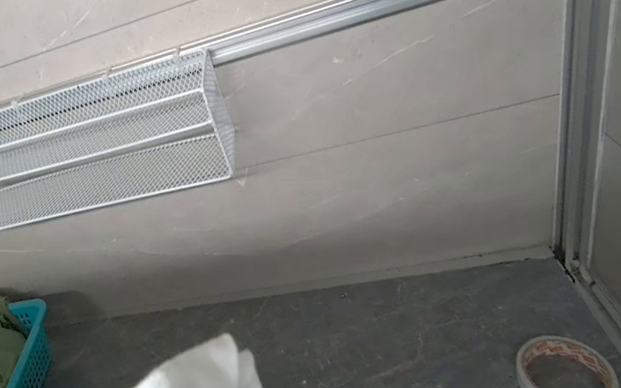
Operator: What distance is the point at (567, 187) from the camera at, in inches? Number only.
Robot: 31.5
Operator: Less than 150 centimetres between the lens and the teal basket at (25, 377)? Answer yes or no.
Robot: Yes.
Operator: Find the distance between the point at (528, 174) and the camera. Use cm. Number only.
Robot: 80.1
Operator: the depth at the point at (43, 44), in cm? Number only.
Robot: 59.3
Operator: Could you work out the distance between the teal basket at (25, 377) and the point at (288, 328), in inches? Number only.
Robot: 16.5
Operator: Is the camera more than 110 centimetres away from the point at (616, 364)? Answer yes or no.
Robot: No.
